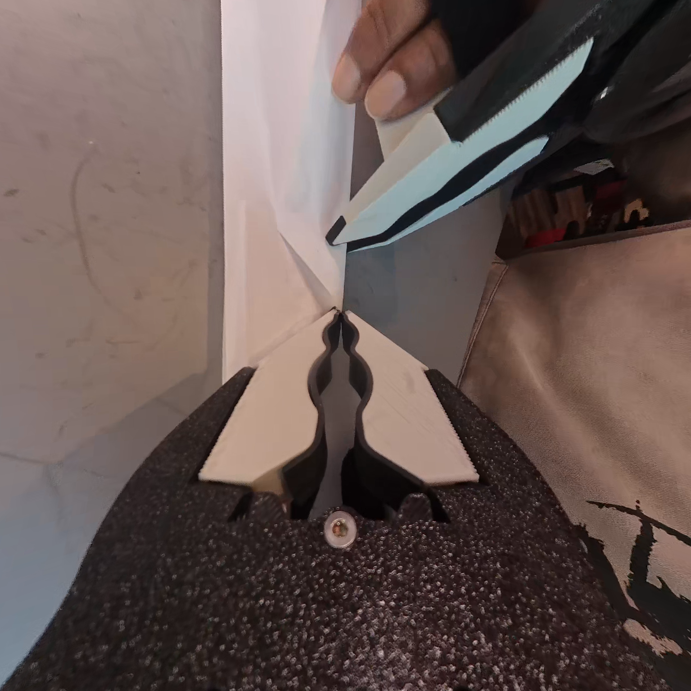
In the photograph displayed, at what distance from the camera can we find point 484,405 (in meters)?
0.24

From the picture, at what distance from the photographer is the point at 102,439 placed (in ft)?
0.30

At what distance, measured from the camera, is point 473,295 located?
0.27m

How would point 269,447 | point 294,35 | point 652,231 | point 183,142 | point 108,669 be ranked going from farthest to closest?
point 652,231, point 294,35, point 183,142, point 269,447, point 108,669

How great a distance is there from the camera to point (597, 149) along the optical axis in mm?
283

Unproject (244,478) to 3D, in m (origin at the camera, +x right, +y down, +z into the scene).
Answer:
(-0.022, 0.029, 0.064)

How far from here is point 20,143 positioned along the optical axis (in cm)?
8.0

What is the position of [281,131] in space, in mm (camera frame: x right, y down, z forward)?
(-29, -98, 132)

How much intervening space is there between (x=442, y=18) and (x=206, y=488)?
144 mm

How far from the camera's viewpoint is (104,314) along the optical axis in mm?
93

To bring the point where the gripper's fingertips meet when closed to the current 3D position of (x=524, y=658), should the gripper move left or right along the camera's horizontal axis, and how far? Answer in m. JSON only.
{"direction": "right", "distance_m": 0.024}

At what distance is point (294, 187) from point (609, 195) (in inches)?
171.17

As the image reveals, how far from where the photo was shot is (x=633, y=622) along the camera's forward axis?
0.16 m

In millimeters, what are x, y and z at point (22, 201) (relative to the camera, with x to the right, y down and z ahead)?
(-89, -40, 80)

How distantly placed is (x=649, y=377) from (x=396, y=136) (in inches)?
8.59

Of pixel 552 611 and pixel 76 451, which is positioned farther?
pixel 76 451

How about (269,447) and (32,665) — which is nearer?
(32,665)

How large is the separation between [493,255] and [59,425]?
0.33 m

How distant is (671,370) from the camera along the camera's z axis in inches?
7.26

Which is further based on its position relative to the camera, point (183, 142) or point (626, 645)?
point (183, 142)

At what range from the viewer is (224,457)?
0.225 ft

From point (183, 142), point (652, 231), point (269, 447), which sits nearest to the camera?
point (269, 447)

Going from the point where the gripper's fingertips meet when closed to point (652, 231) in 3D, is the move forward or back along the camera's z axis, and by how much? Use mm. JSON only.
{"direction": "forward", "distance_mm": 72}

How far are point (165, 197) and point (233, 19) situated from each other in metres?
0.08

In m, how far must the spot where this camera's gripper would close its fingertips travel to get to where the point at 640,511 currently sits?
0.21

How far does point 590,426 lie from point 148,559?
0.25 meters

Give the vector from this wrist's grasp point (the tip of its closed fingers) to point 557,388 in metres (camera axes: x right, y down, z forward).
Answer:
(0.157, 0.046, 0.062)
